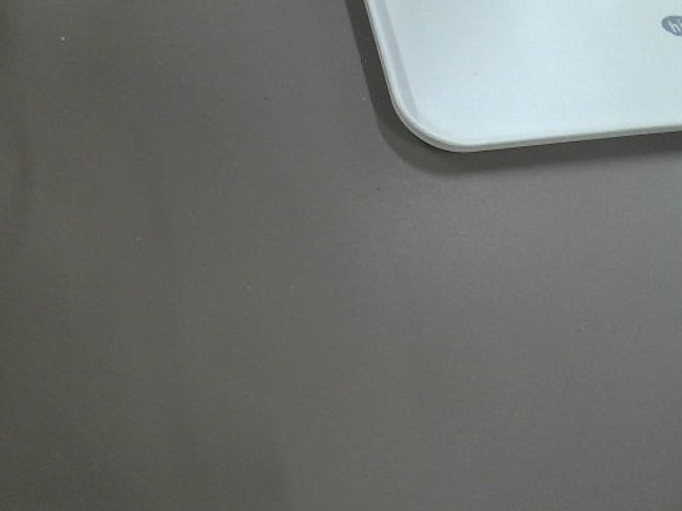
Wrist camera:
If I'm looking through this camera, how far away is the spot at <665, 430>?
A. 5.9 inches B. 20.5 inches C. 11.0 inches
C. 11.0 inches
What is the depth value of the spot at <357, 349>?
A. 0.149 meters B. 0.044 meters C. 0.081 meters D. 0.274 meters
D. 0.274 meters
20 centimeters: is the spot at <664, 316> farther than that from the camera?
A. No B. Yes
B. Yes
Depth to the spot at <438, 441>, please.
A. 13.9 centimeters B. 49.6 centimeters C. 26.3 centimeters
C. 26.3 centimeters
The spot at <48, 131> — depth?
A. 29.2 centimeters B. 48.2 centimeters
A. 29.2 centimeters
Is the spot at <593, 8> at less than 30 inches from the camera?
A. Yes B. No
A. Yes
